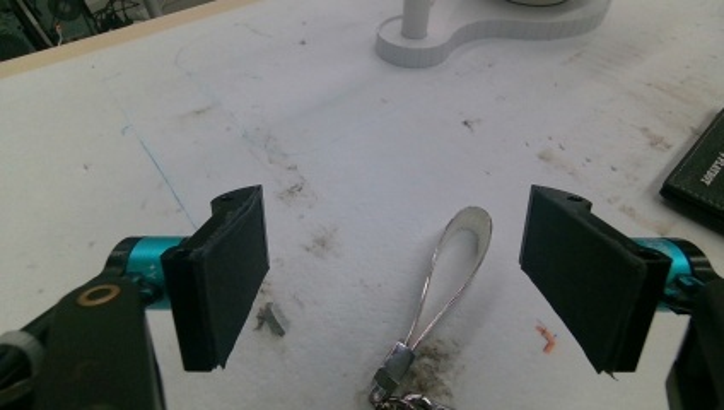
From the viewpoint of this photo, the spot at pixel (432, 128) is 23.6 centimeters away.
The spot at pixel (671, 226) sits 18.9 centimeters from the camera.
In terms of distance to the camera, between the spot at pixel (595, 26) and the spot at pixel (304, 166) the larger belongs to the spot at pixel (595, 26).
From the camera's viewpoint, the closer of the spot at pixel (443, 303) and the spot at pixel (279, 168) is the spot at pixel (443, 303).
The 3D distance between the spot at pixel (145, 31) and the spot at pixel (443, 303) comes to 33.3 centimeters.
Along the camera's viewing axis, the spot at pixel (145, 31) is 31.8 centimeters out.
